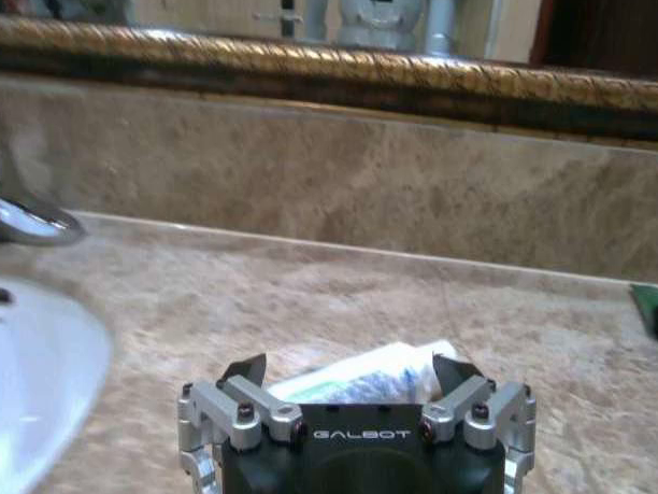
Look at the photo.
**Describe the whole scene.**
A black and silver gripper labeled GALBOT is at the bottom of the view, with a white tube-like item with blue markings lying just beyond it on a beige-brown stone counter. Part of a white sink and a metal faucet are on the left, and a green object is at the right edge. A mirror with an ornate gold and dark frame runs along the top, reflecting part of the room.

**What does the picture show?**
A robot gripper is positioned at a white tube-like item lying on a marbled bathroom counter.

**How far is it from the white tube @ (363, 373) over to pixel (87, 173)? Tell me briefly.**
I'd say 43.2 centimetres.

